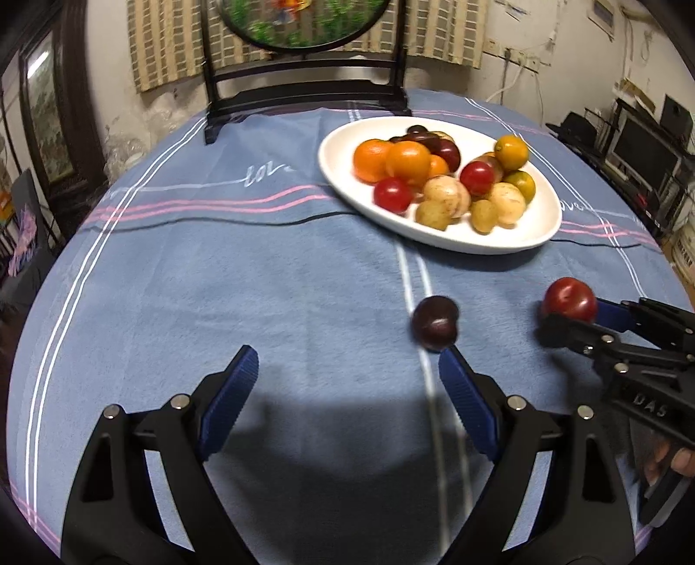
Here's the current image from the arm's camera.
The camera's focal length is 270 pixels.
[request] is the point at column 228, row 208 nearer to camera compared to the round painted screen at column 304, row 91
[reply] Yes.
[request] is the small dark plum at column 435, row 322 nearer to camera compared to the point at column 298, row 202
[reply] Yes.
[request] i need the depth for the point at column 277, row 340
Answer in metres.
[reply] 0.148 m.
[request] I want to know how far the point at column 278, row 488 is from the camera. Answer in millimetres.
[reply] 95 mm.
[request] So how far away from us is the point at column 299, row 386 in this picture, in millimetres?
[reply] 132 mm.
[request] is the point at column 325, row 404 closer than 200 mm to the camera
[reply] Yes.
